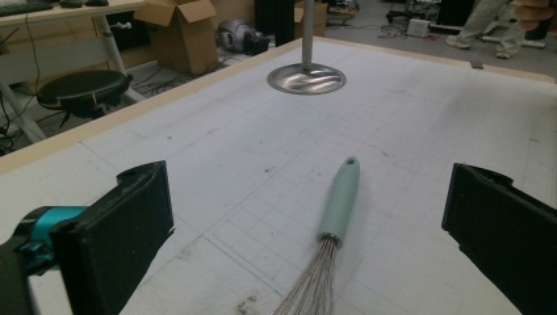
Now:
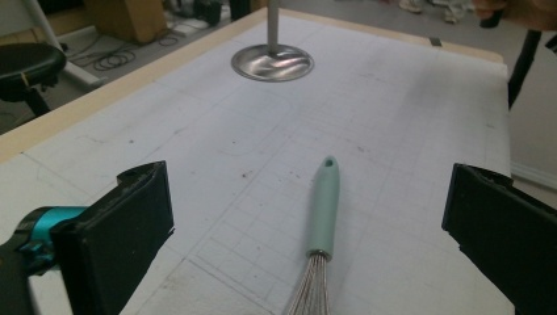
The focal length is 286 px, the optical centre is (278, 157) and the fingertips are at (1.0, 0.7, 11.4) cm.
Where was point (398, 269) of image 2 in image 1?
[415, 266]
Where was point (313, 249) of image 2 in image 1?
[323, 233]
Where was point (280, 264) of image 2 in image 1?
[291, 249]
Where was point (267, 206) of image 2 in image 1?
[285, 198]
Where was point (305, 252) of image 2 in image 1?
[317, 241]
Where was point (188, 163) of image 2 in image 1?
[216, 157]
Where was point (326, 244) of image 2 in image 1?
[337, 230]
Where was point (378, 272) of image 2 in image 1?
[393, 266]
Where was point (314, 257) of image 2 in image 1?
[323, 242]
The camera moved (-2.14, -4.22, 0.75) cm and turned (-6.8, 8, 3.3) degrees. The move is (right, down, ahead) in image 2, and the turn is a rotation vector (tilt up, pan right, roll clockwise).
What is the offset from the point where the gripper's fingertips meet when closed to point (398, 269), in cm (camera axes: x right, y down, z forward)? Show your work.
In image 1: (415, 266)
Lens distortion: small
Corrected for the turn = (415, 266) rotated by (6.8, -8, -3.3) degrees = (369, 218)
Disparity in y = 218 - 269 = -51 px
Pixels from centre = 218 - 157 = 61 px
Depth = (focal length · move down - pixels from centre · move ahead) / disparity = (286 · (-4.22) - 61 · 0.75) / (-51) = (-1206.92 - 45.75) / (-51) = -1252.67 / (-51) = 24.6 cm
Right of the camera ≈ 10.5 cm
Down from the camera ≈ 9.8 cm
From the fingertips = (right, down, depth) - fingertips = (10.5, 9.8, 24.6) - (1.0, 0.7, 11.4) = (9.5, 9.1, 13.2) cm
Is that point where the fingertips would close? no
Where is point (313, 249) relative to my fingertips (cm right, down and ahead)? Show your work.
In image 1: (323, 233)
Lens distortion: small
Corrected for the turn = (323, 233) rotated by (6.8, -8, -3.3) degrees = (285, 195)
Disparity in y = 195 - 249 = -54 px
Pixels from centre = 195 - 157 = 38 px
Depth = (focal length · move down - pixels from centre · move ahead) / disparity = (286 · (-4.22) - 38 · 0.75) / (-54) = (-1206.92 - 28.5) / (-54) = -1235.42 / (-54) = 22.9 cm
Right of the camera = (x - centre x) · depth / focal length = (313 - 278) · 22.9 / 286 = 2.8 cm
Down from the camera = (y - centre y) · depth / focal length = (249 - 157) · 22.9 / 286 = 7.4 cm
From the fingertips = (right, down, depth) - fingertips = (2.8, 7.4, 22.9) - (1.0, 0.7, 11.4) = (1.8, 6.7, 11.5) cm
Is that point where the fingertips would close? no
